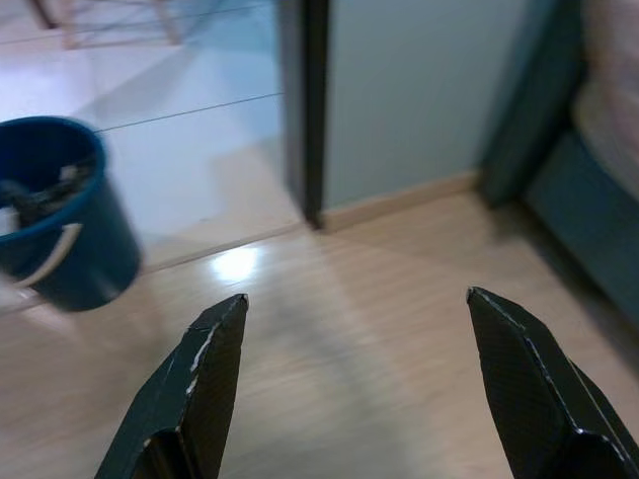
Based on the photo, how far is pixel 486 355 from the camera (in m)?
0.10

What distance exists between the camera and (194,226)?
0.95 meters

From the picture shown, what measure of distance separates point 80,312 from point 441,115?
2.690ft

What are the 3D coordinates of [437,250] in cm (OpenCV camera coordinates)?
(26.8, 2.6, 93.9)

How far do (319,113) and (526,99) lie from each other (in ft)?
1.40

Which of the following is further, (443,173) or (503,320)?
(443,173)

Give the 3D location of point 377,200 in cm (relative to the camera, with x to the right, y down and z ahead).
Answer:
(13.2, -8.9, 94.7)

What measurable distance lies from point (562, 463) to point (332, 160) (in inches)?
30.19

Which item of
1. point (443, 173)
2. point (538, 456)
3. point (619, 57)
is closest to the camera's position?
point (538, 456)

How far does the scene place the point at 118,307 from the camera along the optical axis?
2.779 ft

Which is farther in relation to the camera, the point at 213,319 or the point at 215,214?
the point at 215,214

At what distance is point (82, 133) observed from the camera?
2.493ft

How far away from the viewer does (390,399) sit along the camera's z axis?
0.76 metres

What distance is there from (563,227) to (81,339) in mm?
986

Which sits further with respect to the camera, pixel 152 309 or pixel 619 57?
pixel 152 309

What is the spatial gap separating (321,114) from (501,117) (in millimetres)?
425

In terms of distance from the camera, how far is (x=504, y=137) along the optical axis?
891mm

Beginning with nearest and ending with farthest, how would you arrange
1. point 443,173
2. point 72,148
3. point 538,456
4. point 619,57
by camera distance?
point 538,456, point 619,57, point 72,148, point 443,173

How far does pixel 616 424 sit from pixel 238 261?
2.848 ft

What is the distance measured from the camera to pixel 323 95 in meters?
0.69

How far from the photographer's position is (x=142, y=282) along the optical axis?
0.87 meters

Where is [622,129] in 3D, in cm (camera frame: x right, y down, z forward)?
(44.7, -16.3, 61.0)

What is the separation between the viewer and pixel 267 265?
0.90 m
